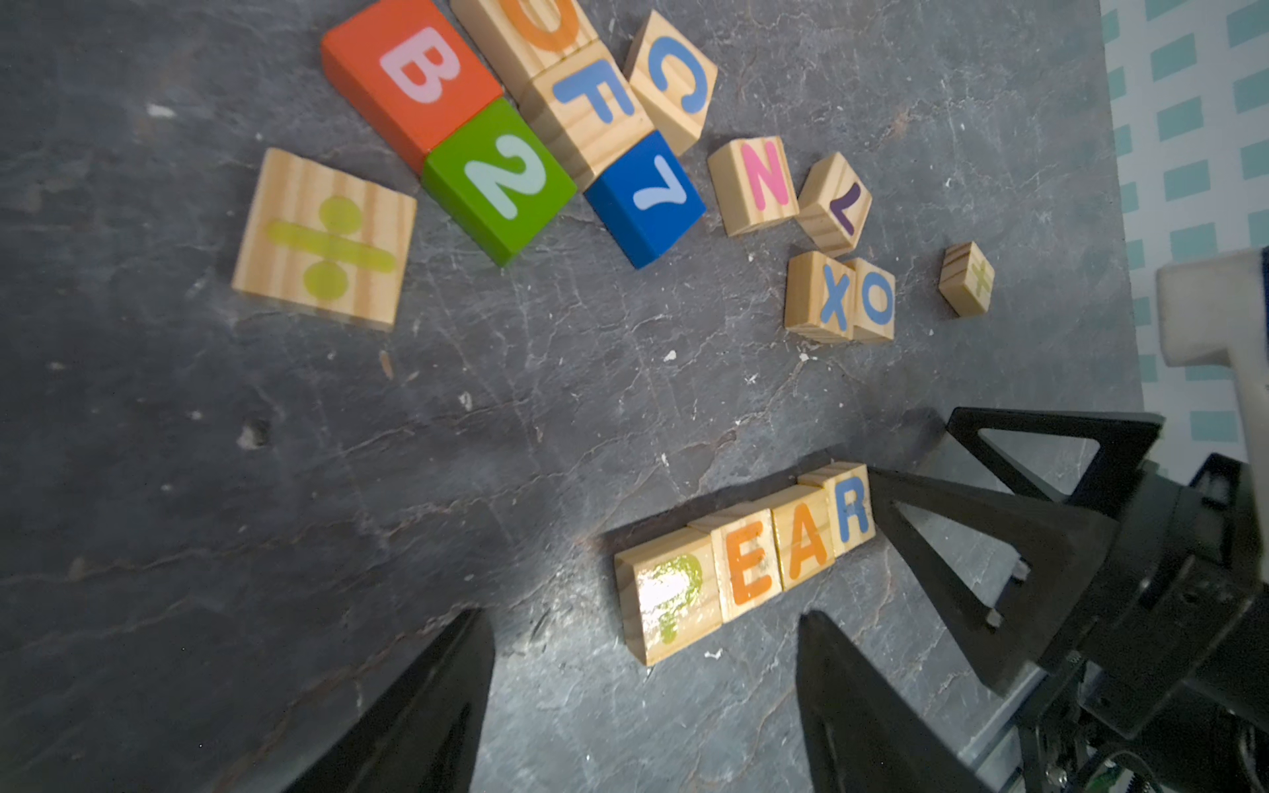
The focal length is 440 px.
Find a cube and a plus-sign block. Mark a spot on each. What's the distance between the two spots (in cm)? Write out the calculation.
Cube: pixel (496, 177), depth ≈ 11.8 cm
Plus-sign block: pixel (967, 282), depth ≈ 25.0 cm
Difference in the image plane ≈ 22.4 cm
Depth difference = 25.0 - 11.8 = 13.2 cm
Straight-line distance = √(difference in the image plane² + depth difference²) = √(22.4² + 13.2²) = 26.0 cm
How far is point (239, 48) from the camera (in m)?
0.10
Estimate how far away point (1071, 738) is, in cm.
28.2
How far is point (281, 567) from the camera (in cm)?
10.3
